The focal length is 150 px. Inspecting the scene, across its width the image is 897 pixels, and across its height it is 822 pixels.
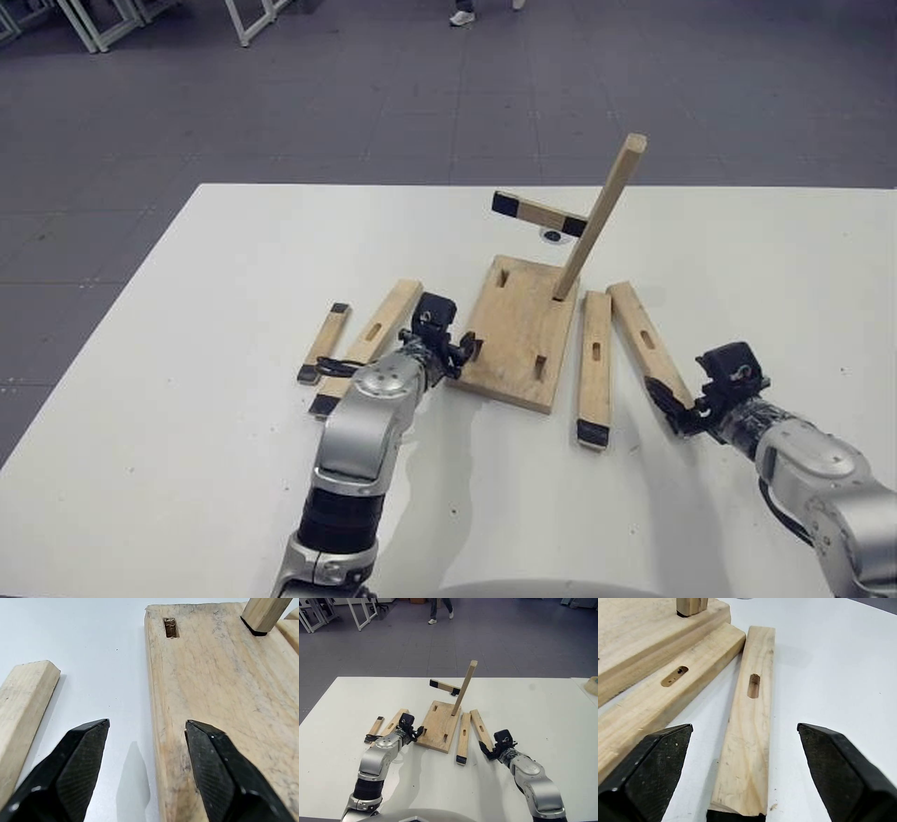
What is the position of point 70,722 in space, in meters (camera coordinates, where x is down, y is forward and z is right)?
(0.012, 0.138, -0.072)

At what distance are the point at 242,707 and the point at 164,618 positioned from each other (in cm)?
13.3

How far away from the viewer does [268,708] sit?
113mm

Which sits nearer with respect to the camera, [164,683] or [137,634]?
[164,683]

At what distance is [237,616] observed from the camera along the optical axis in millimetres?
179

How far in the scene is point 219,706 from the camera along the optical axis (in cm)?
11.4

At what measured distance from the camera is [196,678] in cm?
12.8

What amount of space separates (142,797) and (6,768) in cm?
9.6

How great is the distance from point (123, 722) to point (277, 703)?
126mm

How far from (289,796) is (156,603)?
11.02 inches

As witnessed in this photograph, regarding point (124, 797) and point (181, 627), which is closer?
point (124, 797)

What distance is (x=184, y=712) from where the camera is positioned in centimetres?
11.1

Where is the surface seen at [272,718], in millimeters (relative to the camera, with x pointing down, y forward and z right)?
(6, 108, 90)

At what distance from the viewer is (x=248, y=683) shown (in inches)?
4.94

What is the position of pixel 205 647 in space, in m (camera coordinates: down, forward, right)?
(-0.061, 0.150, 0.055)

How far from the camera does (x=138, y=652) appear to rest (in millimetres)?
187

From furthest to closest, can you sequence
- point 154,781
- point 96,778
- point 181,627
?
point 181,627, point 154,781, point 96,778

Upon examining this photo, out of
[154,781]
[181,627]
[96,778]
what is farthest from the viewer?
[181,627]

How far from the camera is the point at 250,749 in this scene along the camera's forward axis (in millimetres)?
97

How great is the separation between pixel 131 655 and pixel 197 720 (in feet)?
0.392

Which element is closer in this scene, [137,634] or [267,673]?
[267,673]

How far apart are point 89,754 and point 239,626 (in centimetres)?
19.6

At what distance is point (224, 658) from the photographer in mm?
141
